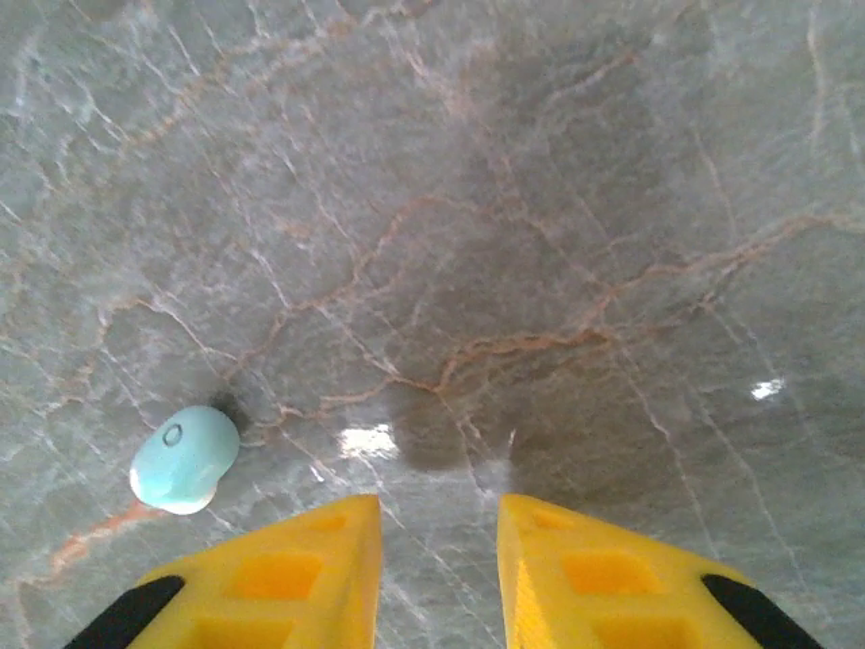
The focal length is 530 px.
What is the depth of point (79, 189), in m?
0.101
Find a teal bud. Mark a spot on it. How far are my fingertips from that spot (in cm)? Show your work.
Where the fingertips would meet: pixel (440, 519), depth ≈ 9.3 cm
Teal bud: pixel (184, 461), depth ≈ 10.5 cm
Forward = object depth − fingertip depth = 10.5 − 9.3 = 1.2 cm
Right of the fingertips ≈ -5.1 cm
Down from the fingertips ≈ -0.7 cm
Straight-line distance = √(forward² + right² + down²) = √(1.2² + (-5.1)² + (-0.7)²) = 5.3 cm
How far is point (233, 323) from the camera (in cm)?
10.2
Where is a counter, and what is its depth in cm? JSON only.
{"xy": [608, 203], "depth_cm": 7.7}
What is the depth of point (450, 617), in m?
0.114
